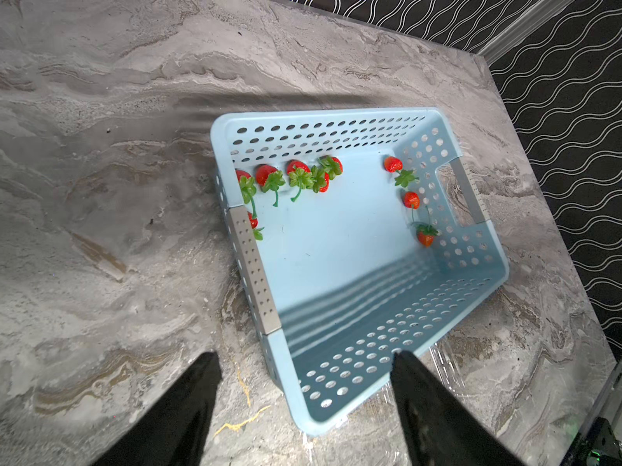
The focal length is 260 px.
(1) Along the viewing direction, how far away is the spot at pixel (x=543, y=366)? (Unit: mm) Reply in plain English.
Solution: From the lens, the spot at pixel (x=543, y=366) is about 440 mm away.
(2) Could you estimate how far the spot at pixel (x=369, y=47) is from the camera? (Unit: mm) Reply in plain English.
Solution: The spot at pixel (x=369, y=47) sits 431 mm from the camera.
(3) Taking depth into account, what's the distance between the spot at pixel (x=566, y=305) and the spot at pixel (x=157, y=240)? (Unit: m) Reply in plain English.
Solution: From the spot at pixel (x=566, y=305) to the spot at pixel (x=157, y=240) it is 0.722 m.
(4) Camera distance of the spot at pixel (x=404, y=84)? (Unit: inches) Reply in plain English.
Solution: The camera sees the spot at pixel (x=404, y=84) at a depth of 17.9 in.
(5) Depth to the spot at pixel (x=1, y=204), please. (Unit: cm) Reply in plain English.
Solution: From the viewpoint of this photo, the spot at pixel (x=1, y=204) is 18.3 cm away.
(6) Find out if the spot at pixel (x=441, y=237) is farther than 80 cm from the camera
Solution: No
